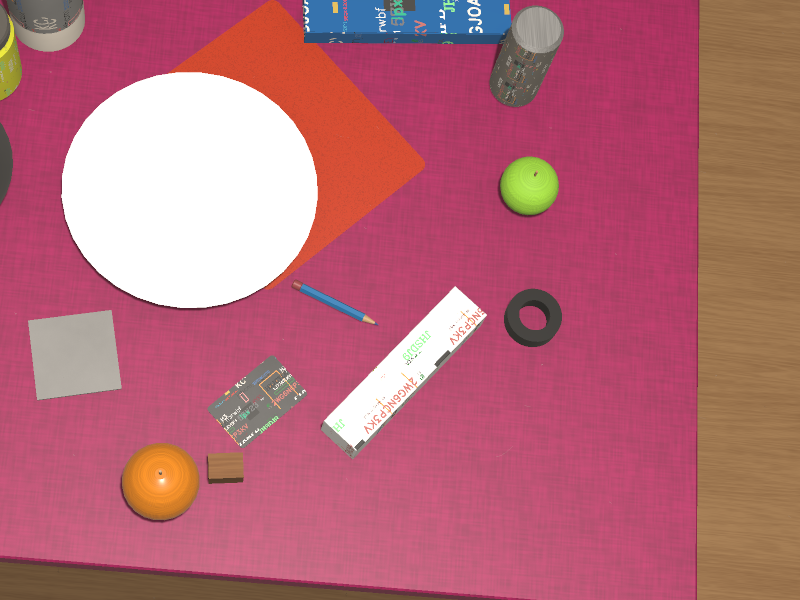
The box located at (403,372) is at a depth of 1.61m.
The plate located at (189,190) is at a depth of 1.67m.
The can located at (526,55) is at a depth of 1.64m.
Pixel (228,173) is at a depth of 1.69m.
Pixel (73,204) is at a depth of 1.64m.
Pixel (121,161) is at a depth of 1.67m.
